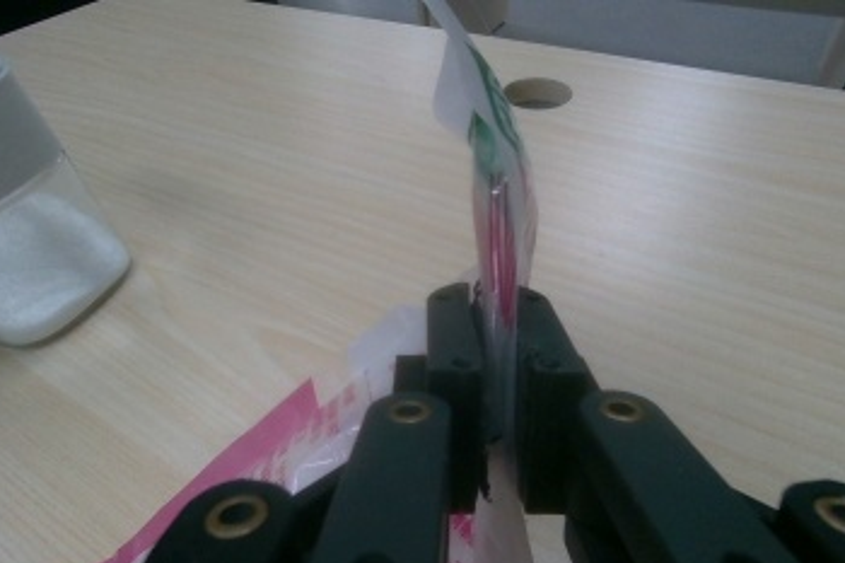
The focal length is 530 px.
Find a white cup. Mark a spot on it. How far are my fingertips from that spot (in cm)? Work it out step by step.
Where the fingertips would meet: at (475, 320), depth ~ 11.2 cm
White cup: at (22, 250), depth ~ 21.9 cm
Forward = object depth - fingertip depth = 21.9 - 11.2 = 10.7 cm
Right of the fingertips ~ -18.2 cm
Down from the fingertips ~ -2.3 cm
Total distance = sqrt(forward**2 + right**2 + down**2) = sqrt(10.7**2 + (-18.2)**2 + (-2.3)**2) = 21.2 cm
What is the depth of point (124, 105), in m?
0.411
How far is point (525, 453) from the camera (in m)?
0.073
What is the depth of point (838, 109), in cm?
33.5
